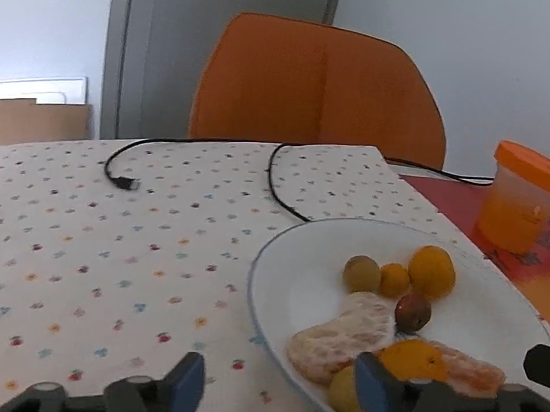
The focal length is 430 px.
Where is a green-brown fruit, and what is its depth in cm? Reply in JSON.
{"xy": [362, 274], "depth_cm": 28.8}
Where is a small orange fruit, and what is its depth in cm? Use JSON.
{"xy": [393, 279], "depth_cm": 29.2}
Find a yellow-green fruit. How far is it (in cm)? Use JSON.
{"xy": [344, 394], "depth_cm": 19.7}
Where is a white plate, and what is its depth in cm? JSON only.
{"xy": [304, 274], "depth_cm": 28.0}
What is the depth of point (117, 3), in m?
1.23
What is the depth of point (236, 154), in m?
0.47
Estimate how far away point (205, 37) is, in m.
1.43
